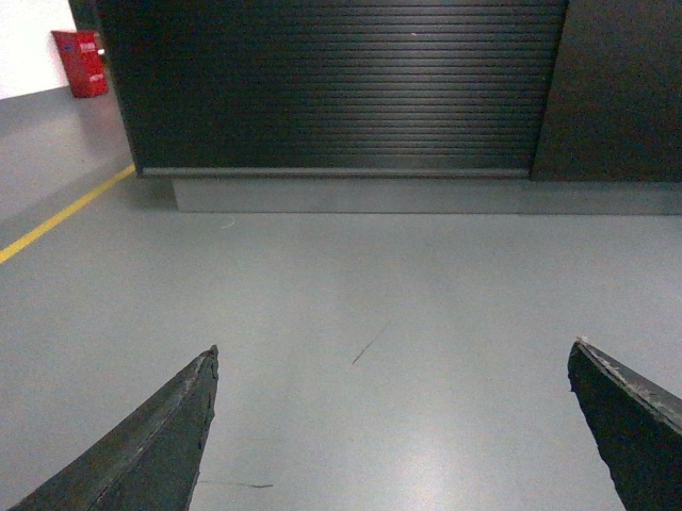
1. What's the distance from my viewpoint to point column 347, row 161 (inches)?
55.0 inches
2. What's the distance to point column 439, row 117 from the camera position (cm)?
133.2 centimetres
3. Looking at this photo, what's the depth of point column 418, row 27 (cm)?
122.8 centimetres
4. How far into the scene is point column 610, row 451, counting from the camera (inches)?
3.3 inches
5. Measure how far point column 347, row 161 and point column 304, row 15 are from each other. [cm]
43.5 centimetres
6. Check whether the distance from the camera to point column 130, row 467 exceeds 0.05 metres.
yes
